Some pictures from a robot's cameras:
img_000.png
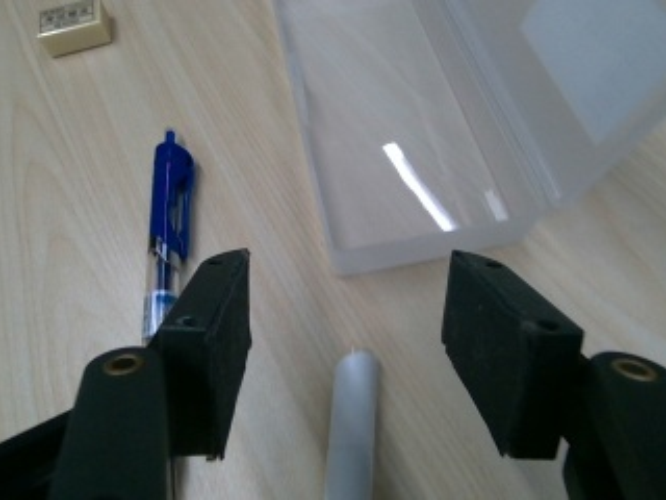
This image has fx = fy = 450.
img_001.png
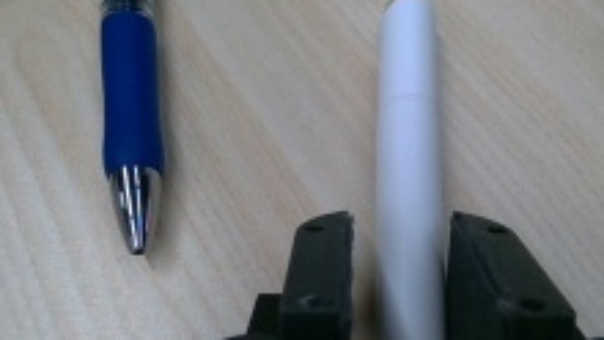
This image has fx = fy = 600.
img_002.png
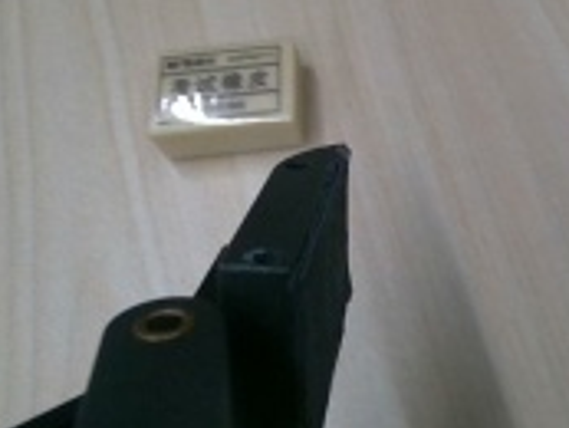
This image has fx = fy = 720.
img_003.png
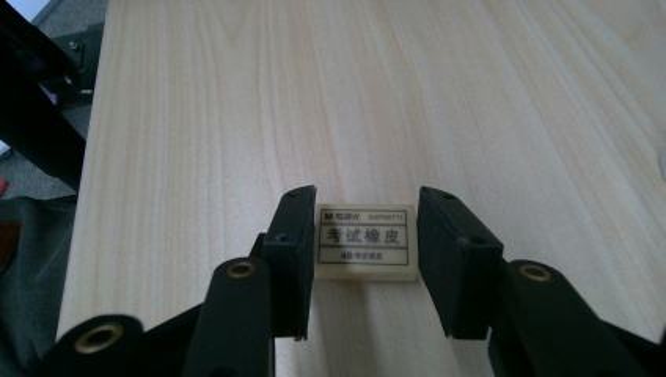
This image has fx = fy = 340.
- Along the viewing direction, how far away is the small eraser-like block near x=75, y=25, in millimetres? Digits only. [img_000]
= 212
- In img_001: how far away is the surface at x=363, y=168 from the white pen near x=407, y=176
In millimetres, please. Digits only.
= 14
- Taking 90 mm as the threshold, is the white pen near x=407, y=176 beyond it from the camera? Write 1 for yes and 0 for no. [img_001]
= 1
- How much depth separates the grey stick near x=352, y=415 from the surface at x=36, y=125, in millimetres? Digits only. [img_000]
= 69
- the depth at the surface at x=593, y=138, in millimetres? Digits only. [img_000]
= 135
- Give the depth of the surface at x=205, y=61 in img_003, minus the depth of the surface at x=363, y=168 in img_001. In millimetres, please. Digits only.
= 36
